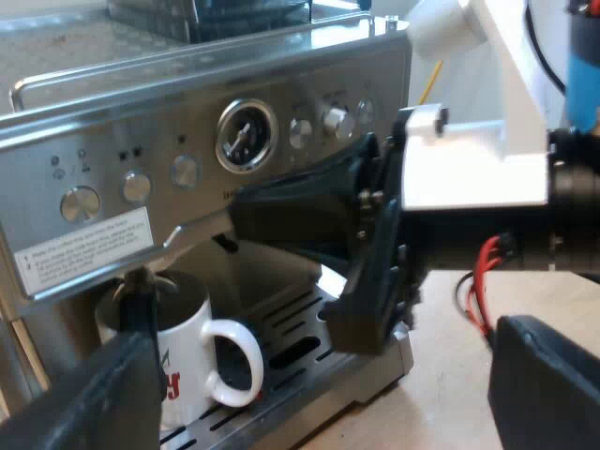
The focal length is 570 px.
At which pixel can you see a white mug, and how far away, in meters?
[191,361], 0.412 meters

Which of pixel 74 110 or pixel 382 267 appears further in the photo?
pixel 74 110

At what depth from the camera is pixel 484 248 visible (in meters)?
0.21

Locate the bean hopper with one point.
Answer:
(234, 14)

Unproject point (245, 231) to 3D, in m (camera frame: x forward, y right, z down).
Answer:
(0.265, -0.029, -0.004)

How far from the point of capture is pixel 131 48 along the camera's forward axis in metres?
0.36

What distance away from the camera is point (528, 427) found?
4.12 inches

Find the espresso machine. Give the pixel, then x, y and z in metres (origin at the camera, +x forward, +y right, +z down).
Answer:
(187, 121), at (0.307, -0.064, -0.064)

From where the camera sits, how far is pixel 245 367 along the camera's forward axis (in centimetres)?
49.2

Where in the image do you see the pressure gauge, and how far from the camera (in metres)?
(246, 135), 0.340 metres

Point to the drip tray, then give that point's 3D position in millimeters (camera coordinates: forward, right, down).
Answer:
[301, 352], at (511, -6, 101)

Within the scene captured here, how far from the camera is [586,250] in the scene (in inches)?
8.16

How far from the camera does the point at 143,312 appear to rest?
0.33 meters

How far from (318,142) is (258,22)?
92mm

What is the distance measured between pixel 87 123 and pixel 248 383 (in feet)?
0.90

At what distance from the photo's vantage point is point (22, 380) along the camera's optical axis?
423 millimetres

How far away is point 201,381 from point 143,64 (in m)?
0.24

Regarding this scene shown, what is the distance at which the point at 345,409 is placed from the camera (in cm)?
52.5

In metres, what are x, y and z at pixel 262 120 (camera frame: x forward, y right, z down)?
(0.343, -0.027, -0.072)

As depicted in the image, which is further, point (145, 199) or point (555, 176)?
point (145, 199)

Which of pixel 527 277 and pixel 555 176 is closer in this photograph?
pixel 555 176

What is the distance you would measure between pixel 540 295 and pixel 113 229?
0.53 m
